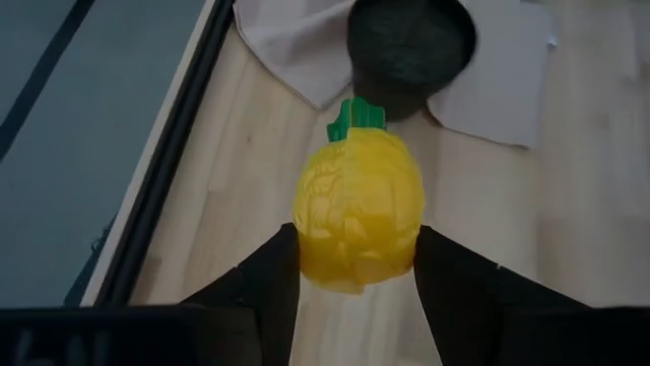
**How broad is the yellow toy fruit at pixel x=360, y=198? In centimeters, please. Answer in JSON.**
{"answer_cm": 3.9}

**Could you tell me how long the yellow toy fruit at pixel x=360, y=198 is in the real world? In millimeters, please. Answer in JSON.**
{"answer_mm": 71}

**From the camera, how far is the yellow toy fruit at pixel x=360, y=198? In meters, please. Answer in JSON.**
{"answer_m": 0.093}

